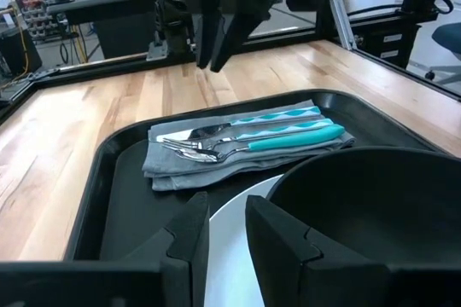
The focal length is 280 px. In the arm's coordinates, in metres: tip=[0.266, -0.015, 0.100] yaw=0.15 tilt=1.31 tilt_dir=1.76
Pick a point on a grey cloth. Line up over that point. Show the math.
Grey cloth: at (176, 173)
Spot straight below the gripper: below the picture
Gap right in the picture ≈ -0.056 m
Gap up in the picture ≈ 0.163 m
Picture right, in the arm's axes = (cos(yaw), sin(yaw)) = (cos(0.15), sin(0.15)) = (0.989, 0.149)
Picture up, in the arm's axes = (-sin(yaw), cos(yaw)) = (-0.149, 0.989)
Move = gap right × picture right + gap up × picture up = -0.056 × (0.989, 0.149) + 0.163 × (-0.149, 0.989) = (-0.080, 0.153) m
Target = tip + move = (0.266, -0.015) + (-0.080, 0.153) = (0.186, 0.138) m
Distance to move = √((-0.080)² + 0.153²) = 0.173 m
Lined up to begin with (within 0.02 m)? 0.173 ≥ 0.02, so no
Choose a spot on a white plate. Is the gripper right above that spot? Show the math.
White plate: at (232, 290)
Spot straight below the gripper: below the picture
Gap right in the picture ≈ -0.005 m
Gap up in the picture ≈ 0.028 m
Picture right, in the arm's axes = (cos(yaw), sin(yaw)) = (cos(0.15), sin(0.15)) = (0.989, 0.149)
Picture up, in the arm's axes = (-sin(yaw), cos(yaw)) = (-0.149, 0.989)
Move = gap right × picture right + gap up × picture up = -0.005 × (0.989, 0.149) + 0.028 × (-0.149, 0.989) = (-0.009, 0.027) m
Target = tip + move = (0.266, -0.015) + (-0.009, 0.027) = (0.257, 0.012) m
Distance to move = √((-0.009)² + 0.027²) = 0.028 m
Lined up (within 0.02 m)? 0.028 ≥ 0.02, so no
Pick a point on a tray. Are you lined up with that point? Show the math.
Tray: at (125, 211)
Spot straight below the gripper: below the picture
Gap right in the picture ≈ -0.110 m
Gap up in the picture ≈ 0.126 m
Picture right, in the arm's axes = (cos(yaw), sin(yaw)) = (cos(0.15), sin(0.15)) = (0.989, 0.149)
Picture up, in the arm's axes = (-sin(yaw), cos(yaw)) = (-0.149, 0.989)
Move = gap right × picture right + gap up × picture up = -0.110 × (0.989, 0.149) + 0.126 × (-0.149, 0.989) = (-0.128, 0.108) m
Target = tip + move = (0.266, -0.015) + (-0.128, 0.108) = (0.138, 0.093) m
Distance to move = √((-0.128)² + 0.108²) = 0.167 m
Lined up (within 0.02 m)? 0.167 ≥ 0.02, so no
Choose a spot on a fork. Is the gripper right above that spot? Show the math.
Fork: at (314, 124)
Spot straight below the gripper: below the picture
Gap right in the picture ≈ 0.108 m
Gap up in the picture ≈ 0.209 m
Picture right, in the arm's axes = (cos(yaw), sin(yaw)) = (cos(0.15), sin(0.15)) = (0.989, 0.149)
Picture up, in the arm's axes = (-sin(yaw), cos(yaw)) = (-0.149, 0.989)
Move = gap right × picture right + gap up × picture up = 0.108 × (0.989, 0.149) + 0.209 × (-0.149, 0.989) = (0.076, 0.223) m
Target = tip + move = (0.266, -0.015) + (0.076, 0.223) = (0.342, 0.208) m
Distance to move = √(0.076² + 0.223²) = 0.236 m
Lined up (within 0.02 m)? 0.236 ≥ 0.02, so no
